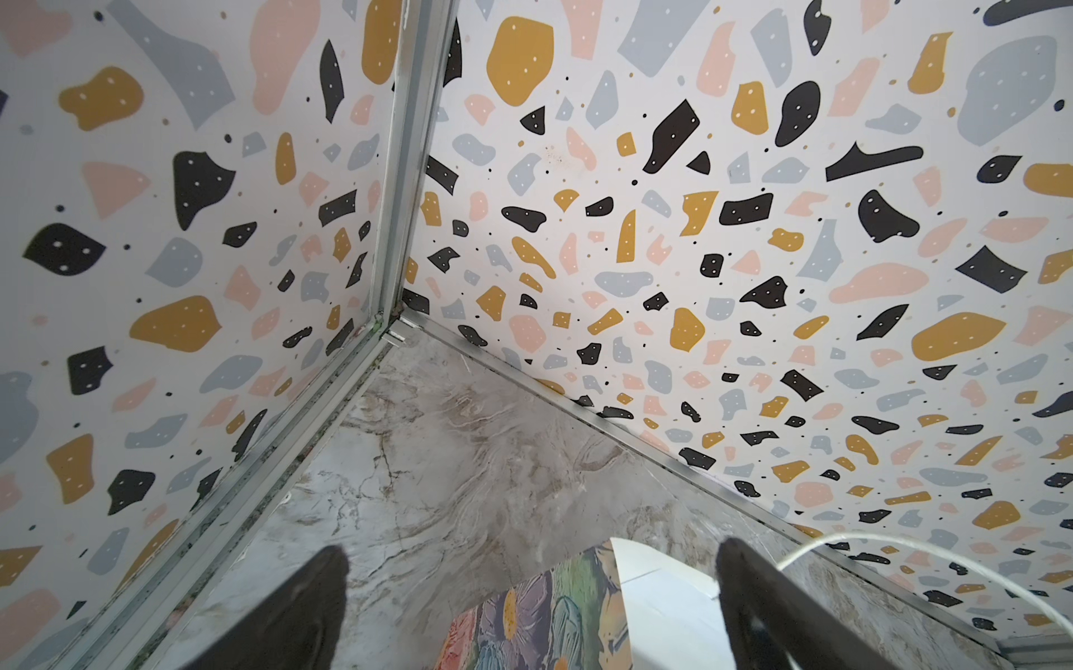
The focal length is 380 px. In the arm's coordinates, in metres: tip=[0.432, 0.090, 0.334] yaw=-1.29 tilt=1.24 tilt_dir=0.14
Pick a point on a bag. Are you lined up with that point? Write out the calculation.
Bag: pixel (540, 620)
Spot straight below the gripper: below the image
Error right in the image ≈ 0.059 m
Error up in the image ≈ 0.013 m
Image right, in the arm's axes = (cos(yaw), sin(yaw)) = (cos(-1.29), sin(-1.29)) = (0.277, -0.961)
Image up, in the arm's axes = (-sin(yaw), cos(yaw)) = (0.961, 0.277)
Move = error right * image right + error up * image up = 0.059 * (0.277, -0.961) + 0.013 * (0.961, 0.277) = (0.029, -0.053) m
Target = tip + move = (0.432, 0.090) + (0.029, -0.053) = (0.461, 0.037) m
Distance to move = sqrt(0.029^2 + (-0.053)^2) = 0.060 m
Lined up (within 0.02 m)? 0.060 >= 0.02, so no
